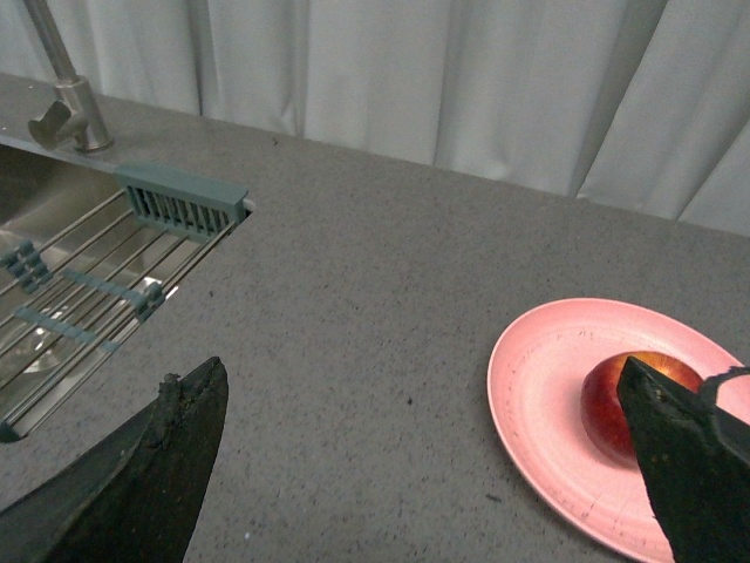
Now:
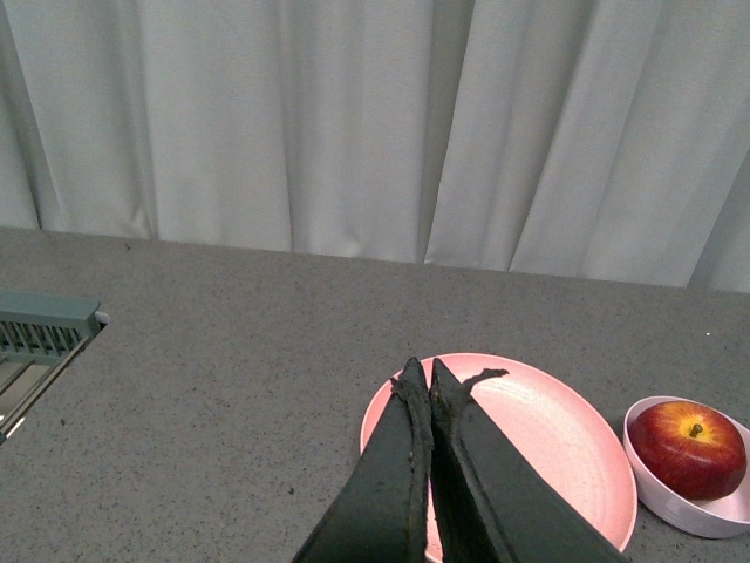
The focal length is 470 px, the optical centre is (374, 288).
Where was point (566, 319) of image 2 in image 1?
[742, 286]
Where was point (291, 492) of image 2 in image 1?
[409, 401]
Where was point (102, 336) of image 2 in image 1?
[247, 222]
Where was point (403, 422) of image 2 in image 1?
on the gripper
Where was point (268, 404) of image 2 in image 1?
[396, 313]
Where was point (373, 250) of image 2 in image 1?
[521, 175]
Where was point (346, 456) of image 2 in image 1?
[468, 380]
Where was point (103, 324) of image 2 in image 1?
[249, 211]
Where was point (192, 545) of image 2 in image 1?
[313, 428]
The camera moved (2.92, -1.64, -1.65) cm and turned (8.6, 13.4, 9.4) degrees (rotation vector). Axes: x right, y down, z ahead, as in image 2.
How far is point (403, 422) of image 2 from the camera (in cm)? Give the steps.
Match in image 1: it moves with the camera, so can't triangulate
Estimated depth ≈ 7.8 cm
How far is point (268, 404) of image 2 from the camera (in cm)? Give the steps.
Match in image 1: (396, 313)
Lens distortion: small
Corrected for the turn = (396, 313) rotated by (-8.6, -13.4, -9.4) degrees = (295, 391)
Disparity in x = 295 − 268 = 27 px
Pixels from centre = 295 − 374 = -79 px
Depth = (focal length × move right − pixels from centre × move ahead) ÷ disparity = (470 × 2.92 − (-79) × (-1.65)) ÷ 27 = (1372.4 − 130.35) ÷ 27 = 1242.05 ÷ 27 = 46.0 cm
